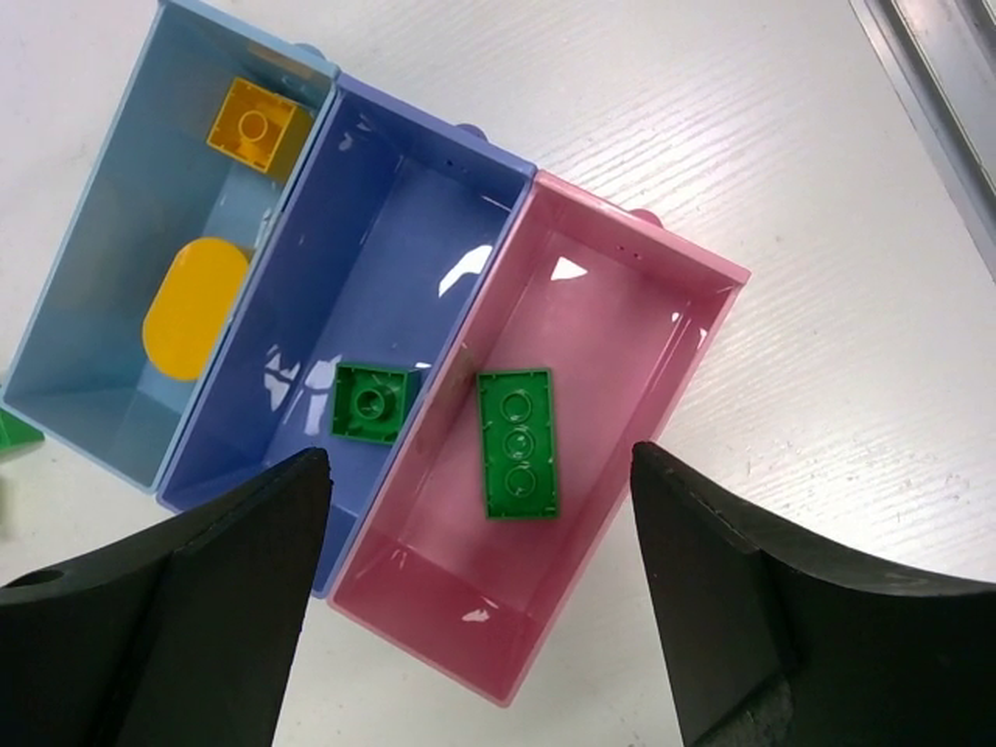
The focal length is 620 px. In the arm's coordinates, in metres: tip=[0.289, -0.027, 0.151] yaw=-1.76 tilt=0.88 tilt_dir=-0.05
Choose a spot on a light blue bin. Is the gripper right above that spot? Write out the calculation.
Light blue bin: pixel (84, 382)
Where the gripper would land: (533, 420)
Offset right in the picture ≈ -0.192 m
Offset up in the picture ≈ 0.018 m
Picture right, in the arm's axes = (cos(yaw), sin(yaw)) = (cos(-1.76), sin(-1.76)) = (-0.188, -0.982)
Picture up, in the arm's axes = (-sin(yaw), cos(yaw)) = (0.982, -0.188)
Move = offset right * picture right + offset up * picture up = -0.192 * (-0.188, -0.982) + 0.018 * (0.982, -0.188) = (0.054, 0.185) m
Target = tip + move = (0.289, -0.027) + (0.054, 0.185) = (0.343, 0.158) m
Length of the move = sqrt(0.054^2 + 0.185^2) = 0.193 m
Lined up (within 0.02 m)? 0.193 >= 0.02, so no
